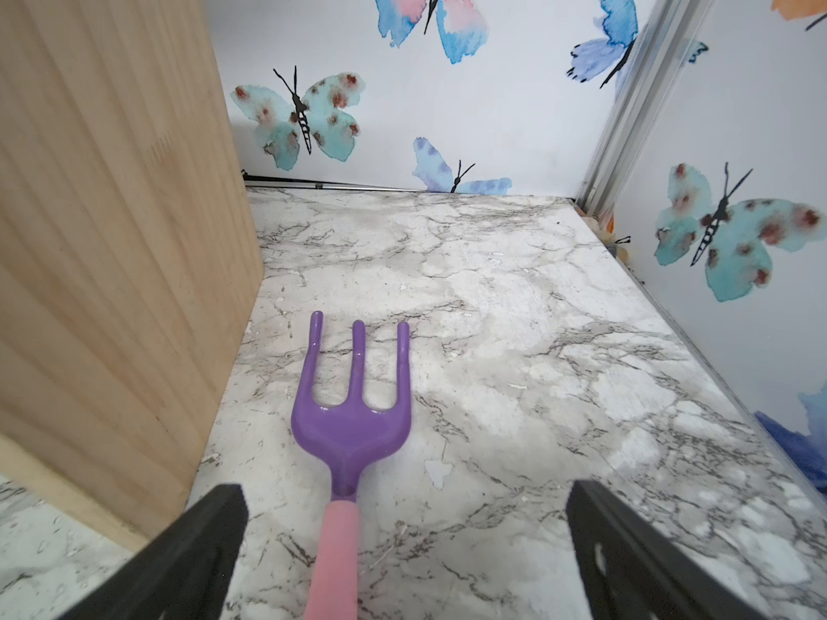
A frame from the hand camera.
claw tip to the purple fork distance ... 10.1 cm.
